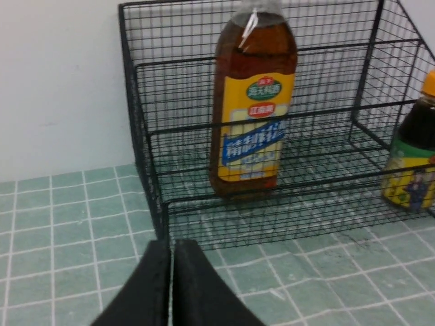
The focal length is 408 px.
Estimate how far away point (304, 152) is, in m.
0.65
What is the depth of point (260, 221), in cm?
52.8
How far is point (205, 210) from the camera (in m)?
0.54
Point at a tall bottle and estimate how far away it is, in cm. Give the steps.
Location: (254, 104)
Edges: (213, 96), (290, 101)
Span in pixels = sqrt((290 - 213)^2 + (101 - 96)^2) = 77 px
Real span ≈ 8.0 cm
Distance from the camera = focal length * real span / span in pixels = 408 * 8.0 / 77 = 42.4 cm
